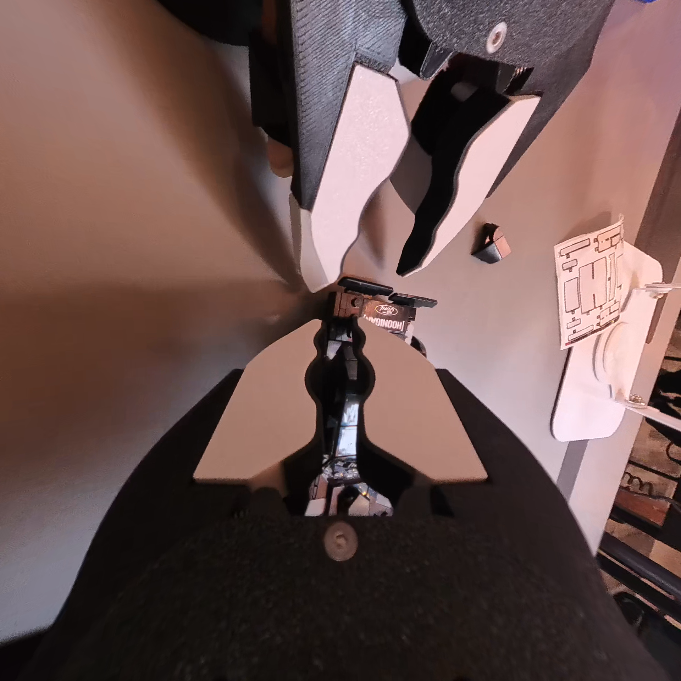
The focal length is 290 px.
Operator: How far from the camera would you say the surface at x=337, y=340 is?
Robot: 0.147 m
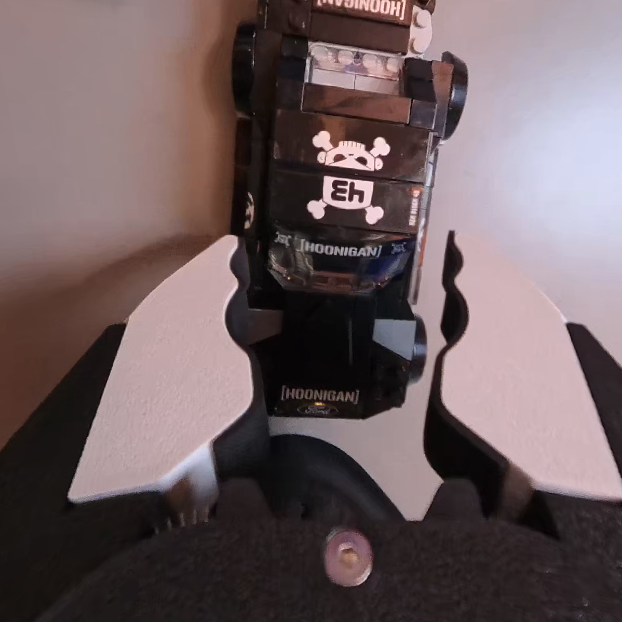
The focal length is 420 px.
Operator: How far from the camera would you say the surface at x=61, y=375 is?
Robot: 0.182 m
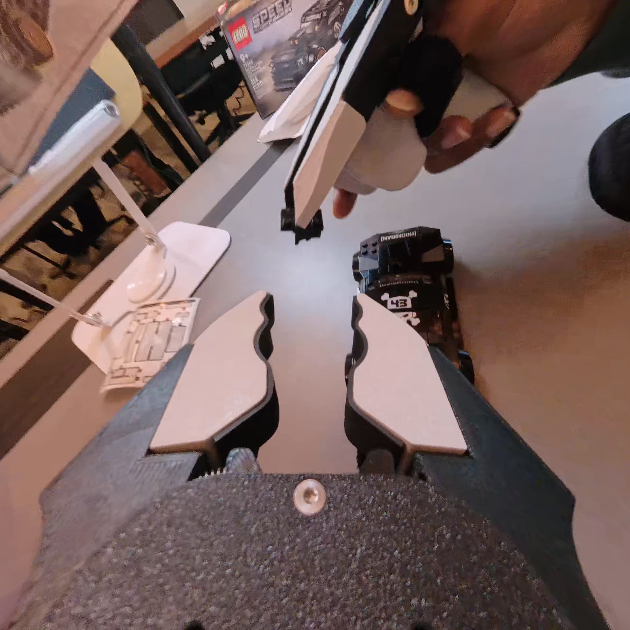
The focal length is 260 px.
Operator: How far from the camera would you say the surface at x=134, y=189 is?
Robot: 2.618 m
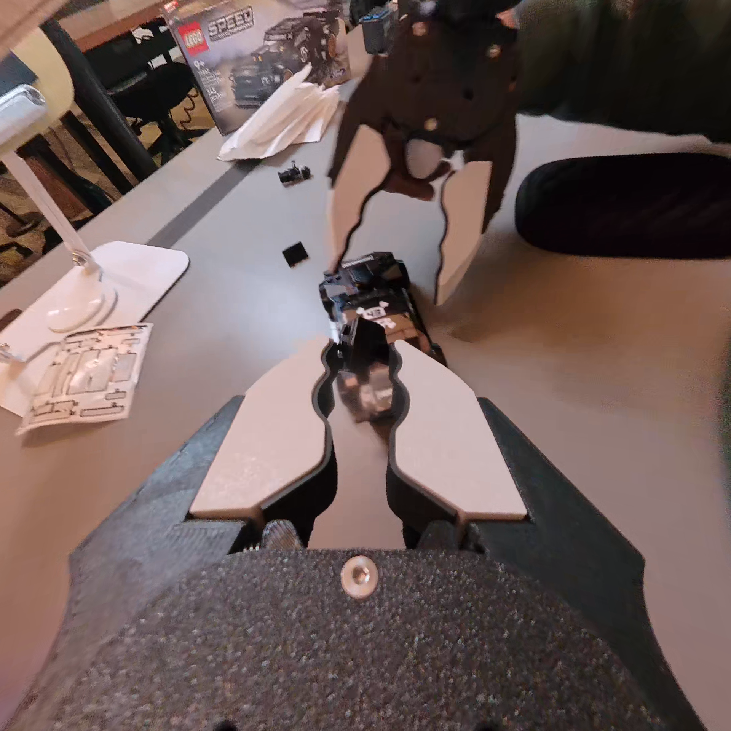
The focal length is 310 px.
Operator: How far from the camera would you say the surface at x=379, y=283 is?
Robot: 0.254 m
